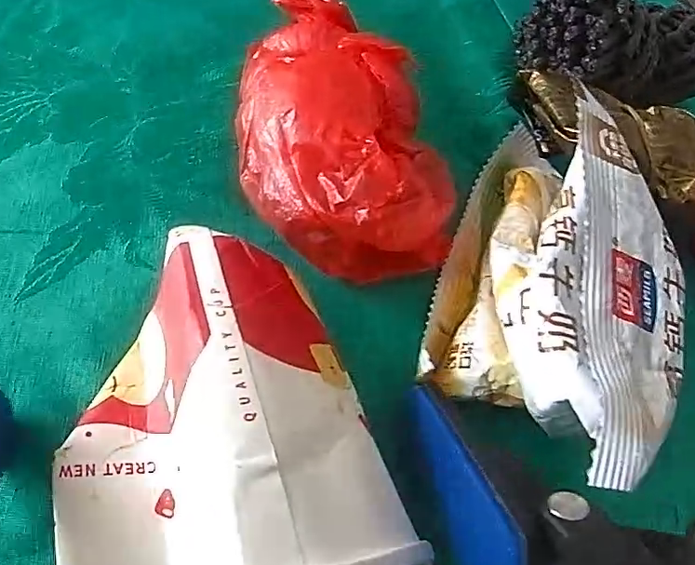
<question>Which of the spot at (66, 59) and the spot at (140, 217) is at the greater distance from the camera?</question>
<answer>The spot at (66, 59)</answer>
<question>How far back is the spot at (52, 132) relative to the crumpled red plastic bag @ (336, 146), as seen by the camera, in centimeters?</question>
<answer>2.3 centimetres</answer>
<question>How far away from the viewer does the black beaded mat sit, in centimeters?</question>
<answer>16.3 centimetres</answer>
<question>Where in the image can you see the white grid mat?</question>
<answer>I don't see the white grid mat anywhere in the frame.</answer>
